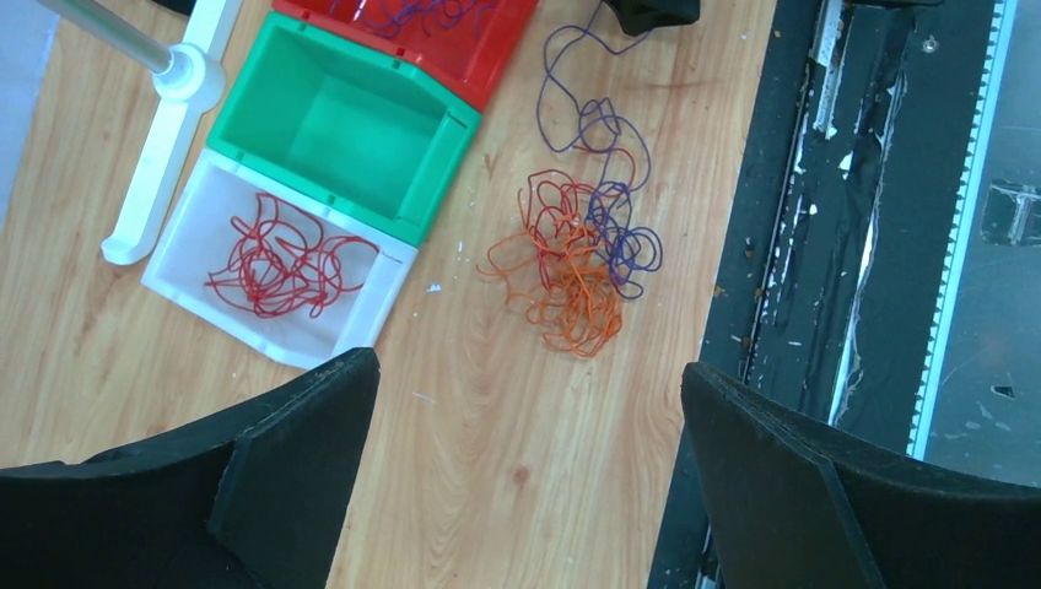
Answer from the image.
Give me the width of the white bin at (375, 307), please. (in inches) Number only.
4.6

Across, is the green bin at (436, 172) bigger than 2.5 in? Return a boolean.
true

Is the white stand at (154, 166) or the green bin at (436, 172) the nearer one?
green bin

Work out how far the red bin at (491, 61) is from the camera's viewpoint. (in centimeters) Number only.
42.6

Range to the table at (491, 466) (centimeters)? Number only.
43.6

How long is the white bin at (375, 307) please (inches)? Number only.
7.3

